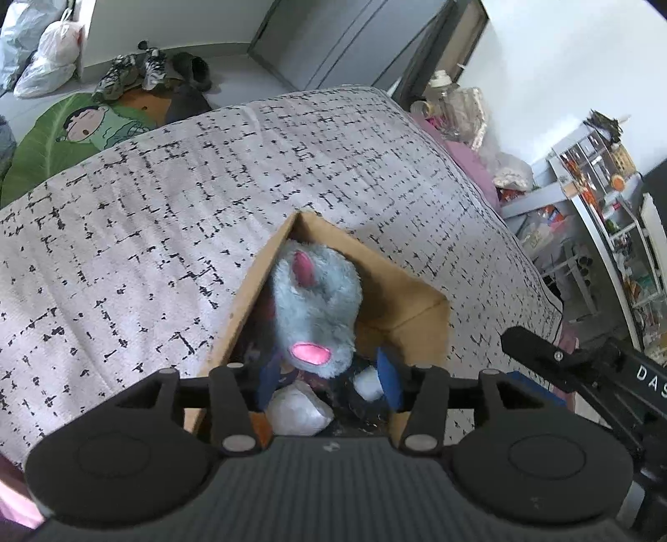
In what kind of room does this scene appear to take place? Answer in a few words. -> A cluttered bedroom
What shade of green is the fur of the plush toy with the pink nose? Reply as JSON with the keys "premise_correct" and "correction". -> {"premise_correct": false, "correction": "The plush toy's fur is grey-blue, not green."}
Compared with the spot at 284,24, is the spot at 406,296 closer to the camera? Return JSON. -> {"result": true}
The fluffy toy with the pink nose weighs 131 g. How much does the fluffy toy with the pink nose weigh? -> The fluffy toy weighs 131 g.
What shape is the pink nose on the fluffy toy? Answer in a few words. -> Roughly oval
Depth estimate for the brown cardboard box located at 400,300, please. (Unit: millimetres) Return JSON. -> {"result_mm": 268}
